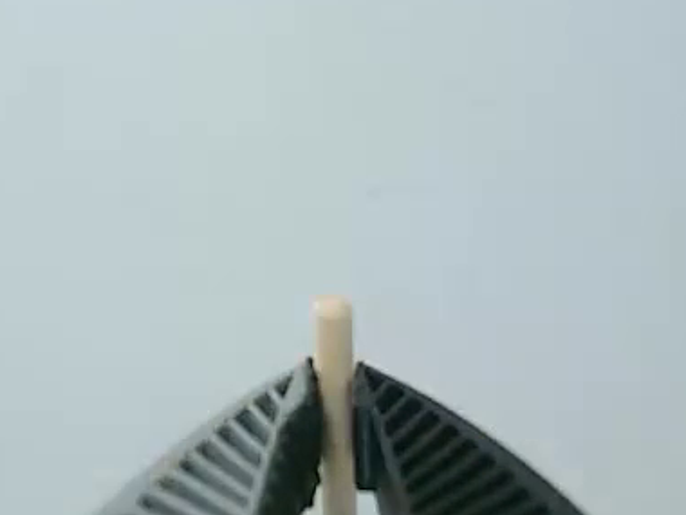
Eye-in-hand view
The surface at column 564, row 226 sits 40.3 centimeters from the camera.
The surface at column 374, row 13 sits 38.6 centimeters from the camera.
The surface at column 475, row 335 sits 41.2 centimeters from the camera.
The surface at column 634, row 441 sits 42.3 centimeters from the camera.
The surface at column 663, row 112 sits 39.4 centimeters from the camera.
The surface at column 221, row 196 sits 40.1 centimeters from the camera.
